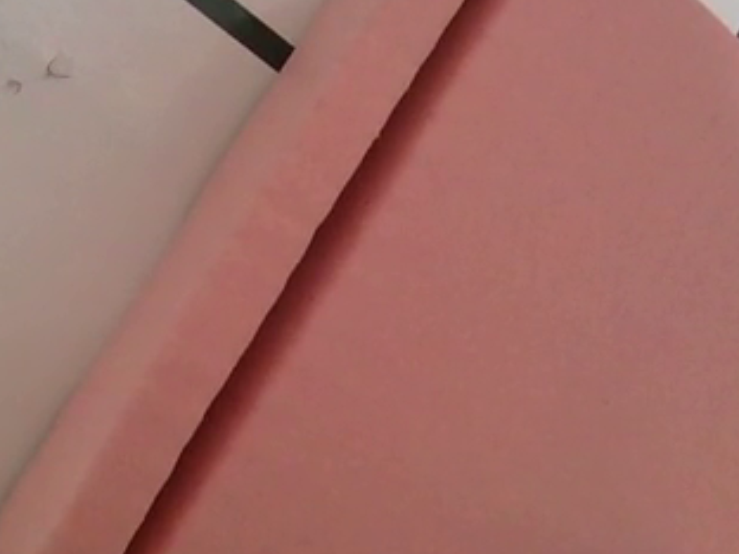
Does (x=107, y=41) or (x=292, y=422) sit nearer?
(x=292, y=422)

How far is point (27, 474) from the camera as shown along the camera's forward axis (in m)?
0.10

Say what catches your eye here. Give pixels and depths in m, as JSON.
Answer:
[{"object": "pink paper box", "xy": [519, 443], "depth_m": 0.090}]

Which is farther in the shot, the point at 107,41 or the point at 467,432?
the point at 107,41

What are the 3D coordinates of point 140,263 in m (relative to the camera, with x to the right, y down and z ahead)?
(-0.028, -0.002, 0.113)

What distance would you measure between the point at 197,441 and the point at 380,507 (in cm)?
1.8

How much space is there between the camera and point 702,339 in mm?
102

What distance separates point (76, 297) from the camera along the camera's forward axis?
0.361ft

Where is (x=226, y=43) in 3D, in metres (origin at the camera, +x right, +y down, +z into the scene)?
(-0.018, -0.029, 0.117)

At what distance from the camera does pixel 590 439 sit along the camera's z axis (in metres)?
0.09

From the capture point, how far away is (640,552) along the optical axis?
0.316ft

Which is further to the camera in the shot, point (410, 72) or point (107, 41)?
point (107, 41)

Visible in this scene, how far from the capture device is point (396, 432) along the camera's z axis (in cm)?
8.5

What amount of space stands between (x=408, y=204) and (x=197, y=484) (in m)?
0.03

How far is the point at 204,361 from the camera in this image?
79 millimetres

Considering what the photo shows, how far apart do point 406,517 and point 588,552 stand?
0.067 feet

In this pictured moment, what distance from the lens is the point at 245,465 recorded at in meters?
0.08
